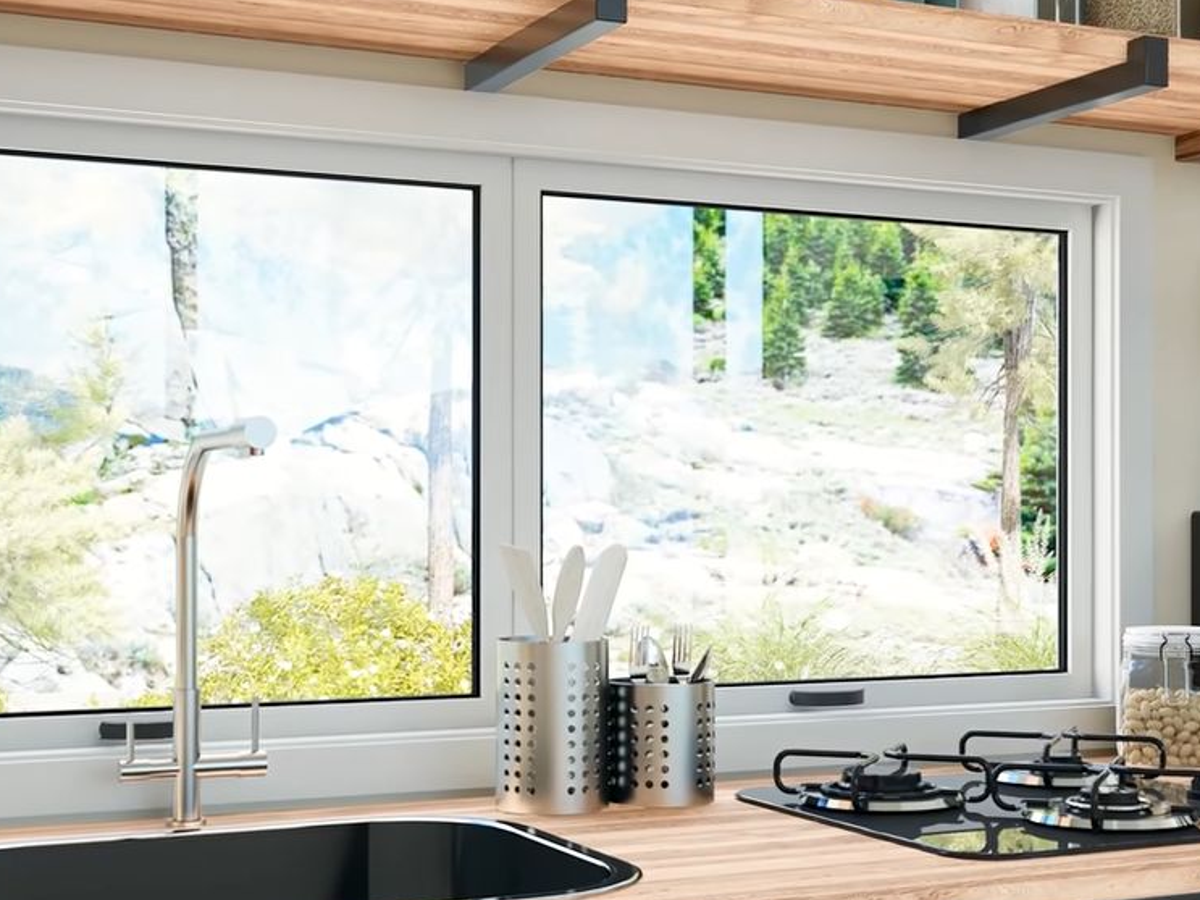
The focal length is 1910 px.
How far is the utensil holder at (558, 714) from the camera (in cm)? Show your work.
Edge pixels: (552, 637), (552, 815)
True size ≈ 19.5 cm
Size in the image = 815 - 637 = 178 px
Distance = focal length * true size / size in the image = 1910 * 19.5 / 178 = 209.2 cm
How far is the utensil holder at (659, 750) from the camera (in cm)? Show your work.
Edge pixels: (658, 680), (658, 807)
True size ≈ 14.2 cm
Size in the image = 807 - 680 = 127 px
Distance = focal length * true size / size in the image = 1910 * 14.2 / 127 = 213.6 cm
